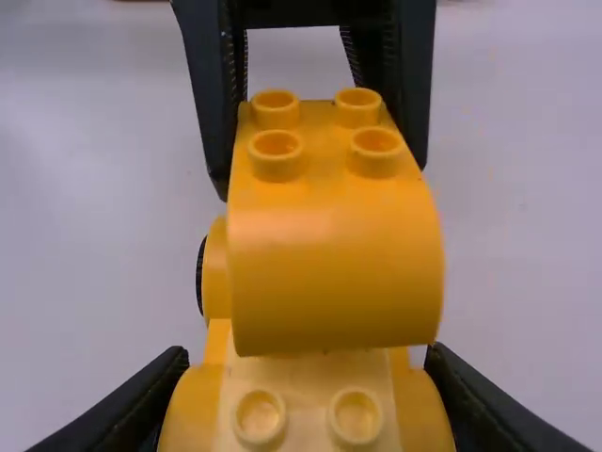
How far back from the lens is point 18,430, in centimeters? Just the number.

10

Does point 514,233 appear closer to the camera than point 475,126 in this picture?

Yes

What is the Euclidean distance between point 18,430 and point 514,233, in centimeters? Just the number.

17

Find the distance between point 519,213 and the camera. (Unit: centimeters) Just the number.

15

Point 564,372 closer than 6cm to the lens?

No

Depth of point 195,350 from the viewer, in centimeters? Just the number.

11

